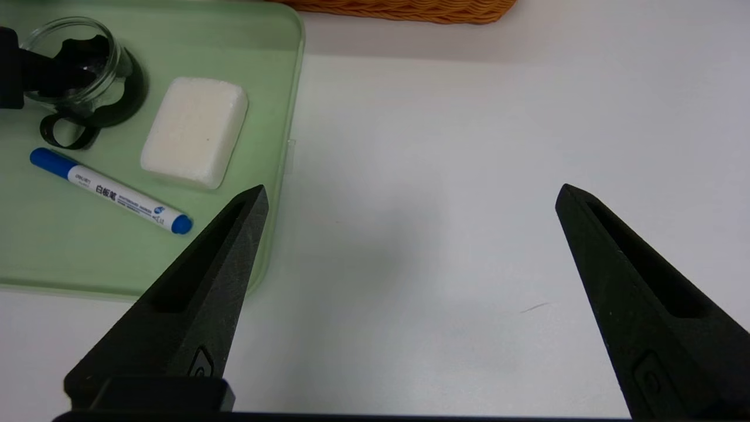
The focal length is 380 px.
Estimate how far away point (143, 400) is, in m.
0.055
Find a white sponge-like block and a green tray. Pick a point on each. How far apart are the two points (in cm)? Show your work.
White sponge-like block: pixel (194, 133), depth ~ 28.9 cm
Green tray: pixel (79, 247), depth ~ 29.6 cm
Gap across the image ~ 12.9 cm
Depth gap = 29.6 - 28.9 = 0.7 cm
Total distance = sqrt(gap across the image**2 + depth gap**2) = sqrt(12.9**2 + 0.7**2) = 12.9 cm
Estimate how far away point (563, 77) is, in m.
0.328
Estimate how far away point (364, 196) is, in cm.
30.2
